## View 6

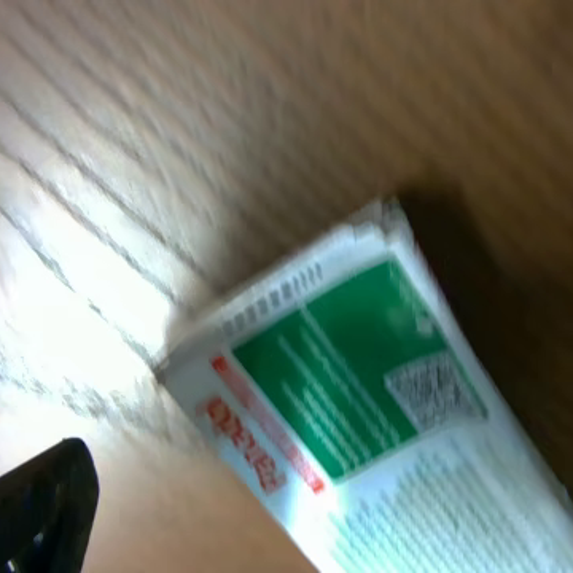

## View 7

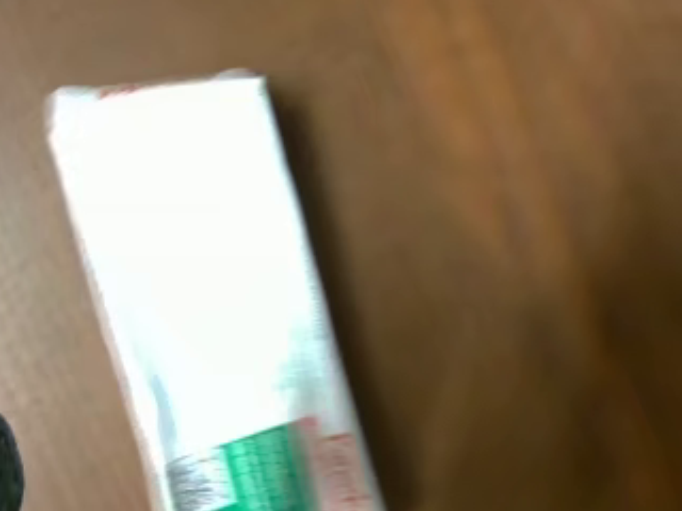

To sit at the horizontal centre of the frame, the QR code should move right.
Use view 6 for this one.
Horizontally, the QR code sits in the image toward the right.
